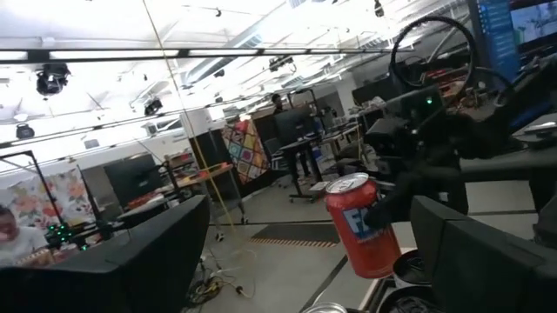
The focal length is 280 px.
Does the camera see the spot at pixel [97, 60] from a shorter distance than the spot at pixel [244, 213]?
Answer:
Yes
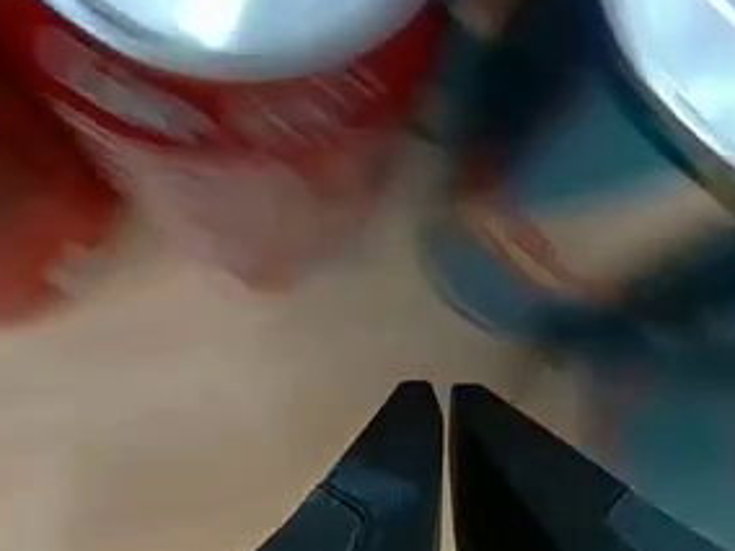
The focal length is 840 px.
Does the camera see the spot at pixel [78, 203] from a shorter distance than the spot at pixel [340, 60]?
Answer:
No
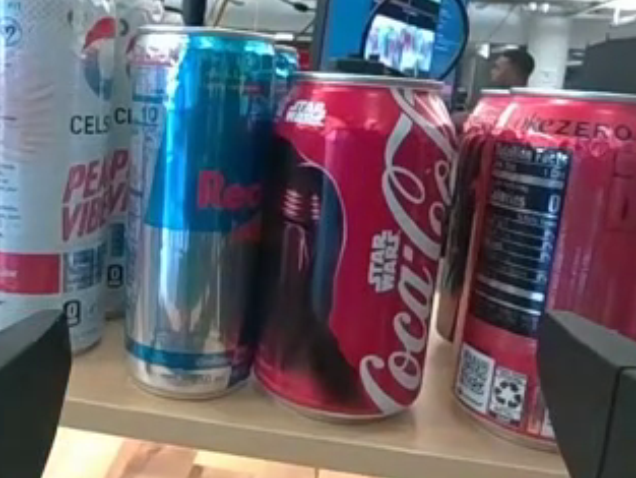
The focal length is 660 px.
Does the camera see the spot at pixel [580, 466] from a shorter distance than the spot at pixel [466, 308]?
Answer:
Yes
